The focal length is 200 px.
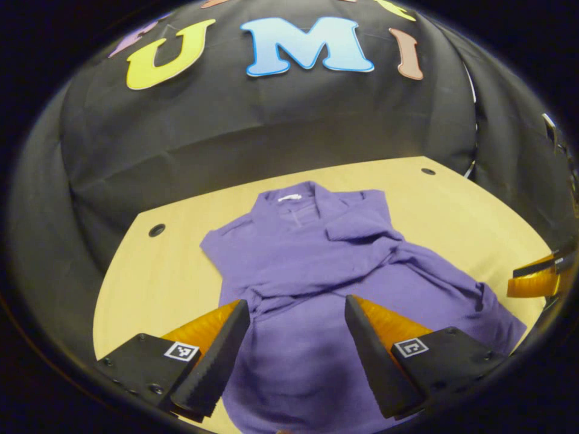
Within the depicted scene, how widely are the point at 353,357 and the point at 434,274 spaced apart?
0.164 metres

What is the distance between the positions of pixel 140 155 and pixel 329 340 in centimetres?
73.9

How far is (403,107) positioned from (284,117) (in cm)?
44.1

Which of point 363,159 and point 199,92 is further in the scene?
point 363,159

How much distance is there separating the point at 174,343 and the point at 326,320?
17.6 cm

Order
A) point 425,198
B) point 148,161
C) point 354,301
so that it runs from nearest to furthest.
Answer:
point 354,301
point 425,198
point 148,161

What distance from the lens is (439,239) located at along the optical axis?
0.903 ft

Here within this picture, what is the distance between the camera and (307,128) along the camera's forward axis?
1.735 feet

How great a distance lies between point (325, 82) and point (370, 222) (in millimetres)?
494

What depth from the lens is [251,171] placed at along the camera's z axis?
58.6 centimetres

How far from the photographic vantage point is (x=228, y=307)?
0.124m

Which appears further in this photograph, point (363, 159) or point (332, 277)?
point (363, 159)

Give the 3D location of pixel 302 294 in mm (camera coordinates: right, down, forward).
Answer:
(15, 107, 216)

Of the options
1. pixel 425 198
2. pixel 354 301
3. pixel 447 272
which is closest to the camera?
pixel 354 301

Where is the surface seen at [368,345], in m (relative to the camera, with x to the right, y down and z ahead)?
(0.043, 0.080, 0.077)

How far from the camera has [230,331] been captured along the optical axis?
0.093 metres

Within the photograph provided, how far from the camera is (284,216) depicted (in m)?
0.389

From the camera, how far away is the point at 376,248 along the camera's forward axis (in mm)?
236

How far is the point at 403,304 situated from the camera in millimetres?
184

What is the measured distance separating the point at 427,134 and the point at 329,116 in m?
0.447

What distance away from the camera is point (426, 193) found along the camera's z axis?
0.408 meters

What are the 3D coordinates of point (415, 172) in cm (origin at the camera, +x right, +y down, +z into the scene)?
(41.3, -17.1, 52.3)
